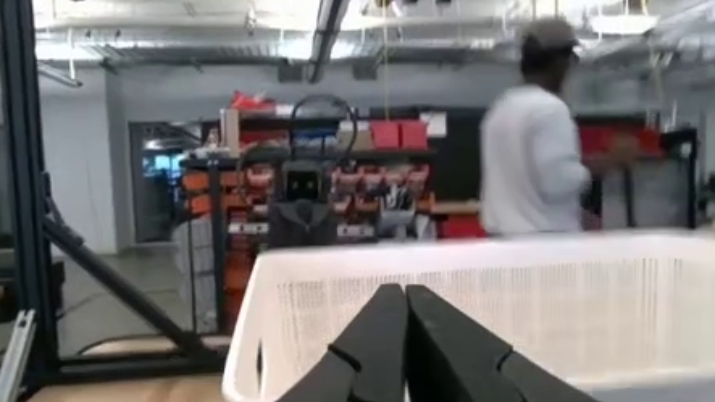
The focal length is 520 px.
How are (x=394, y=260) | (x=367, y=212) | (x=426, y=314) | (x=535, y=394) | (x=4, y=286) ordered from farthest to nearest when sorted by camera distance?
(x=4, y=286) → (x=367, y=212) → (x=394, y=260) → (x=426, y=314) → (x=535, y=394)

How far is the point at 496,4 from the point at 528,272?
4.47 m

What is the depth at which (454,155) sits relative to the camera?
13.926 feet

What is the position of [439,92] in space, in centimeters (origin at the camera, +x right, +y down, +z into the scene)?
(77.7, -102.0, 500.4)

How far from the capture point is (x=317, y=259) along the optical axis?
0.42 metres

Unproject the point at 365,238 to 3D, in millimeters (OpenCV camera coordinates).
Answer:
(34, 164, 2298)

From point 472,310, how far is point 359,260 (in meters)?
0.11

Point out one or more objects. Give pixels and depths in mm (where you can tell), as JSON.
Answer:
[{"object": "person", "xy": [533, 134]}, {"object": "tub", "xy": [589, 310], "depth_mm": 456}]

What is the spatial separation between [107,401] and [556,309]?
21.93 inches

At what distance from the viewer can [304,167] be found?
0.65 metres

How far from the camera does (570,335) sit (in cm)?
45.4

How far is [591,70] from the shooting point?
16.439ft

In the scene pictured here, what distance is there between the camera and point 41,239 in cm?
69.3

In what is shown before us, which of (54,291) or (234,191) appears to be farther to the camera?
(234,191)

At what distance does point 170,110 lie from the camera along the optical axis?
16.347 ft

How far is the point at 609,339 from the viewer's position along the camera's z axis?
1.499ft

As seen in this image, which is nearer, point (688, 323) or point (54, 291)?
point (688, 323)

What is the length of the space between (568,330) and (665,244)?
0.380ft
